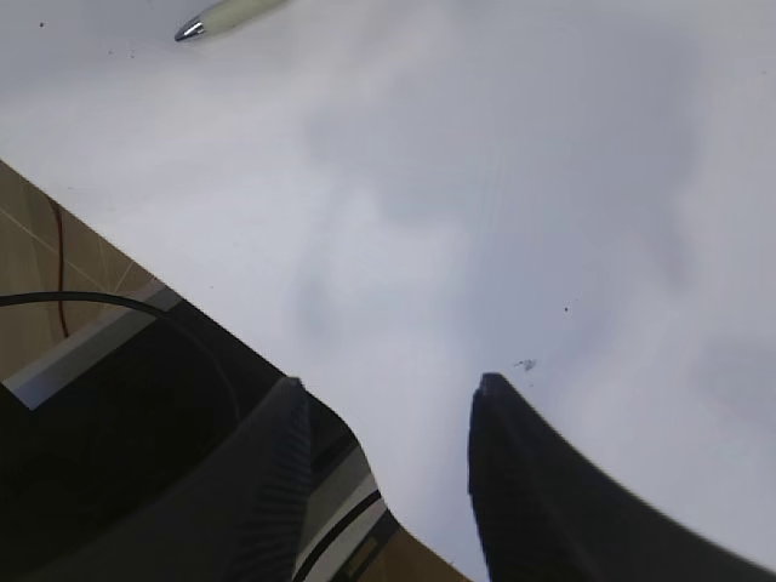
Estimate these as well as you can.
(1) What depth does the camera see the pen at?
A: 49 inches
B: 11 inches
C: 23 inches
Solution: B
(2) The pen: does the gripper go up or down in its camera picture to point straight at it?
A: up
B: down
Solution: A
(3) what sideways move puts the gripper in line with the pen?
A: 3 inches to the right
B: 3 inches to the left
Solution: B
